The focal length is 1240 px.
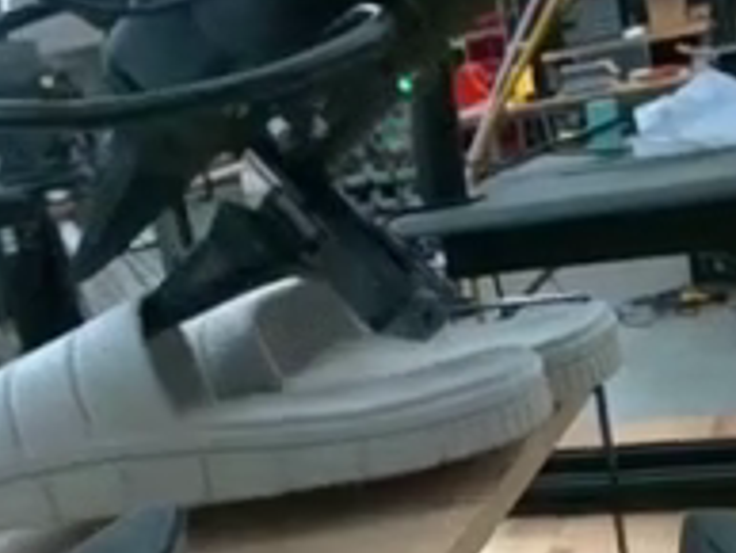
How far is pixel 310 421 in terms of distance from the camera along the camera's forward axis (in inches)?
15.52

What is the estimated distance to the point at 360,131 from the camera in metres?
0.41

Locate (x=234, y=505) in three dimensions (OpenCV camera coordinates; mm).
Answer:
(-46, 78, 418)

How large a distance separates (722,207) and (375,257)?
0.62 m

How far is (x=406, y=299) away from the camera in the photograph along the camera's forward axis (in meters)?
0.41

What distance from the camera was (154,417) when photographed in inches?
15.94

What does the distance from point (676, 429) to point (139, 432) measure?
0.48m

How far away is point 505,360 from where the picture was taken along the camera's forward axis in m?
0.43

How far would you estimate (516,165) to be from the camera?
128.4 centimetres

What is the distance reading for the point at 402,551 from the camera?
348 mm

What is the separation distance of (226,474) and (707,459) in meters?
0.42

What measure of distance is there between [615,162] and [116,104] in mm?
847

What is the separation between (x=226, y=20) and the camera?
0.39 meters

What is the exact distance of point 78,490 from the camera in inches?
15.80

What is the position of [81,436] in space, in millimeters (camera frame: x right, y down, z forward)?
(-94, 53, 400)

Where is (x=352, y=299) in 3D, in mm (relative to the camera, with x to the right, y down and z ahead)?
(-6, 8, 415)
